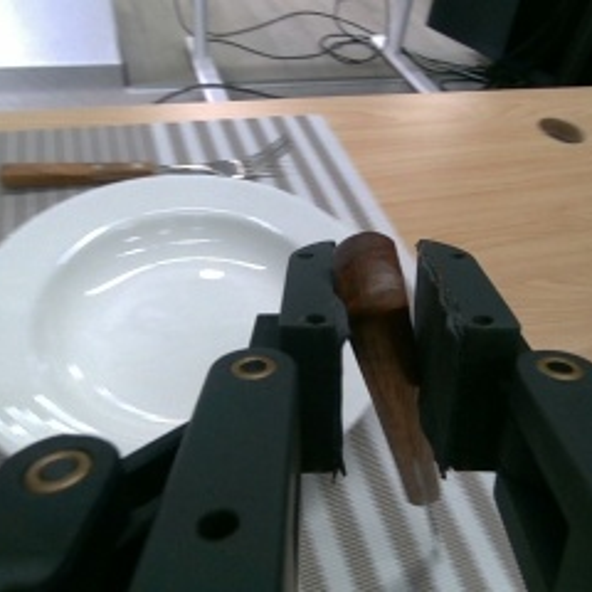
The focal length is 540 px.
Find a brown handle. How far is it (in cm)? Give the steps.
Position in the image: (383, 326)
Endpoints: (363, 377), (415, 363)
Size in pixels = √((415 − 363)² + (377 − 363)²) = 54 px
Real size ≈ 1.0 cm
Depth = focal length × real size ÷ size in pixels = 540 × 1.0 ÷ 54 = 10.0 cm
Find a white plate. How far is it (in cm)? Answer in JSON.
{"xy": [122, 289], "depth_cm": 30.6}
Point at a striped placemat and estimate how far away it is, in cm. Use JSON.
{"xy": [376, 543], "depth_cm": 24.1}
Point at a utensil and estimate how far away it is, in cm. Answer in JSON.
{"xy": [20, 176], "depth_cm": 35.6}
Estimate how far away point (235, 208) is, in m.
0.334
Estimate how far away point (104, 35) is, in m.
1.599
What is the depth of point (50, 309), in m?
0.274
